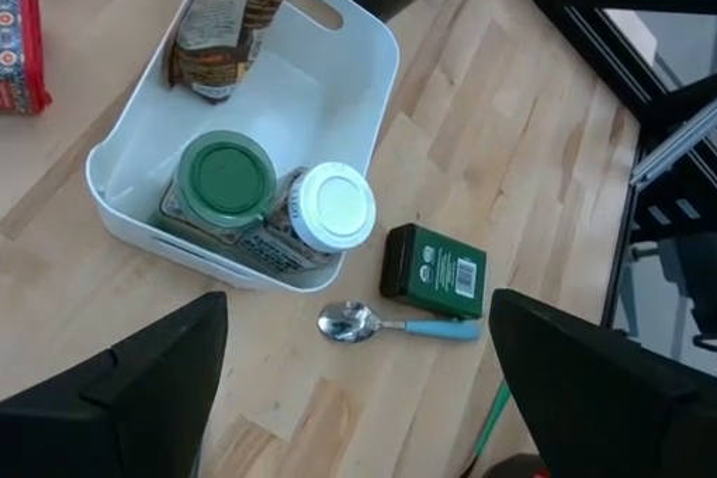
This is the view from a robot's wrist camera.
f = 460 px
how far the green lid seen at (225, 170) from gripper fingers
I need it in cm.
11.3 cm.
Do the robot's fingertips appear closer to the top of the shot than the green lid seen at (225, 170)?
No.
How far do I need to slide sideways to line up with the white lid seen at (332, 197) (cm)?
Left: 0.4 cm.
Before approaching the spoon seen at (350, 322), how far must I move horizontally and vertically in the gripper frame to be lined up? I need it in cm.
Right: 1.2 cm and down: 12.2 cm.
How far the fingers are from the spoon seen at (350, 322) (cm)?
22.9 cm.
